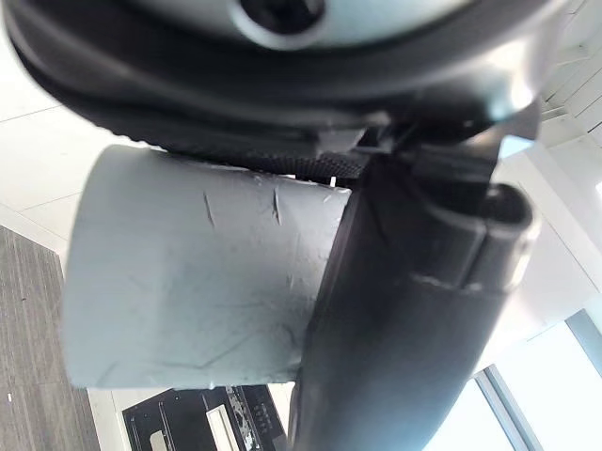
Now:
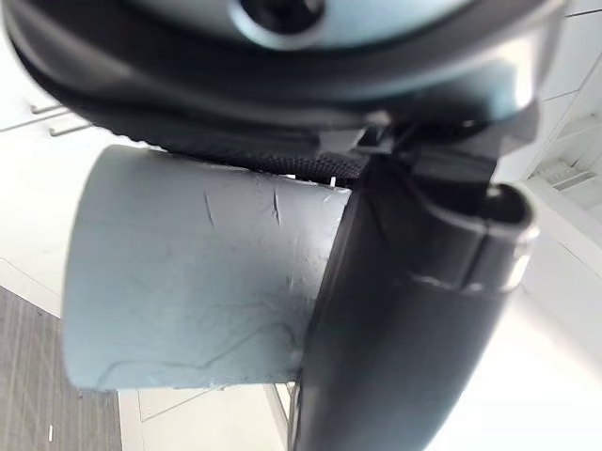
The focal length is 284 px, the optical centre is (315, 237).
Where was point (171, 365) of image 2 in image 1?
moved
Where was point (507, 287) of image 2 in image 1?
on the gripper
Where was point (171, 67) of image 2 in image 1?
on the gripper
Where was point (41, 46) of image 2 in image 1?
on the gripper
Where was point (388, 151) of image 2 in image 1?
on the gripper
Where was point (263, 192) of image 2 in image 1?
moved
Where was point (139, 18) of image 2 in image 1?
on the gripper
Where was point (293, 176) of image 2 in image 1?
moved
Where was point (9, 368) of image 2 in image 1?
out of view
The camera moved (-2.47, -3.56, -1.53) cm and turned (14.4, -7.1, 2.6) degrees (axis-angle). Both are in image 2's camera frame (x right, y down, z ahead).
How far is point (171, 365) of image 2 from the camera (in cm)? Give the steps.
In image 1: it moved, so can't triangulate
Depth ≈ 7.5 cm
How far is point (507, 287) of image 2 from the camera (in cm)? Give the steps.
In image 1: it moves with the camera, so can't triangulate
Depth ≈ 5.4 cm
